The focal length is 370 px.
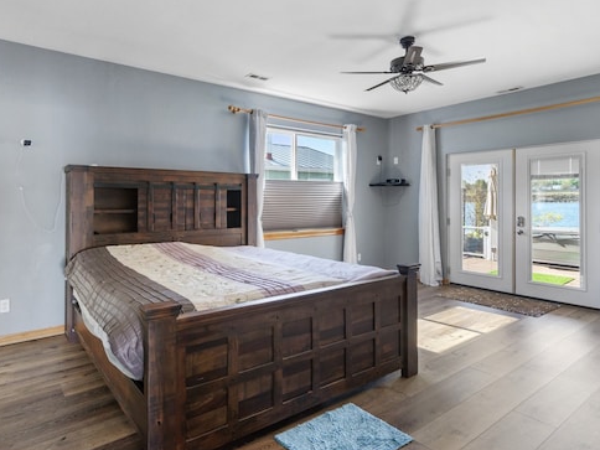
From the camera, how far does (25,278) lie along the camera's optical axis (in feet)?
10.7

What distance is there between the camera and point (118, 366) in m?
1.66

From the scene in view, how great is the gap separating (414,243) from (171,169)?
4.15 metres

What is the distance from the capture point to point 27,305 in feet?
10.7

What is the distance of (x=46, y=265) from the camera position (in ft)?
11.1

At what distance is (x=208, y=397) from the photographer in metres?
1.77

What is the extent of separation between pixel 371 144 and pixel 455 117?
130 cm

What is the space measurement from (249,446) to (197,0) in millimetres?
2942

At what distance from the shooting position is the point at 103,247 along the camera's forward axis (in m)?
3.36

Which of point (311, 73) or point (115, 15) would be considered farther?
point (311, 73)

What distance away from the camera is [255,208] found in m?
4.56

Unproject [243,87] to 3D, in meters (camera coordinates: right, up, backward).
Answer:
(-0.73, 1.75, -4.73)

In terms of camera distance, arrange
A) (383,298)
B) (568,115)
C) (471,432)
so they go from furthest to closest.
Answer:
(568,115), (383,298), (471,432)

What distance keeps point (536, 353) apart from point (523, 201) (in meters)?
2.56

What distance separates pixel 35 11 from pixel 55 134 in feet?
3.55

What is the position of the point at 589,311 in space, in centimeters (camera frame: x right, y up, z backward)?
(335, -102, -473)

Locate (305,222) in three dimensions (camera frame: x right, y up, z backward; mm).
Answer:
(63, 36, -5690)

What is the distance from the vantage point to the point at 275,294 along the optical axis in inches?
84.6

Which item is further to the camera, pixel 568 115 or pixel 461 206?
pixel 461 206

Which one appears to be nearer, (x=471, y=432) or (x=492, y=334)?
(x=471, y=432)

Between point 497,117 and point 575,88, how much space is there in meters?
0.85

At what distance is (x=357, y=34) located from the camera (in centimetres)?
336

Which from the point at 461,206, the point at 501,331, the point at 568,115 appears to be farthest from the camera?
the point at 461,206
